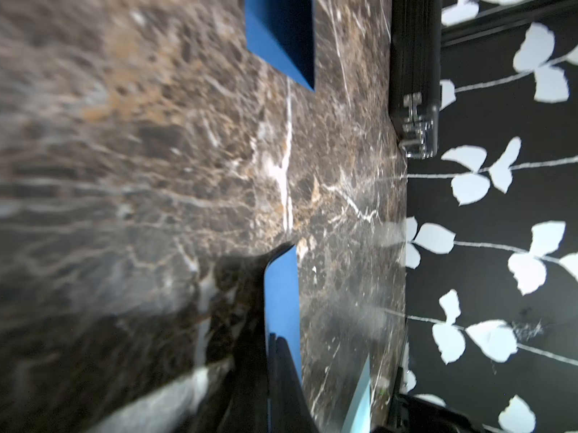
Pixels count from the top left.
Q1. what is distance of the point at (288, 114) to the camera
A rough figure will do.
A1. 116 millimeters.

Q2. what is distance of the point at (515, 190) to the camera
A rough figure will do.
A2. 626 millimeters.

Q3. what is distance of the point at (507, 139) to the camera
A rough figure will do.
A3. 622 millimeters.

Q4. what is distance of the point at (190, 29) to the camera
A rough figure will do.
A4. 67 millimeters.

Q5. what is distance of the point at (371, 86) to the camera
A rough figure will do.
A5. 270 millimeters.

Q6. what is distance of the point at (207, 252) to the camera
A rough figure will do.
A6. 75 millimeters.

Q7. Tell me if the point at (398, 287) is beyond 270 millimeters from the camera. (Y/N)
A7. Y.

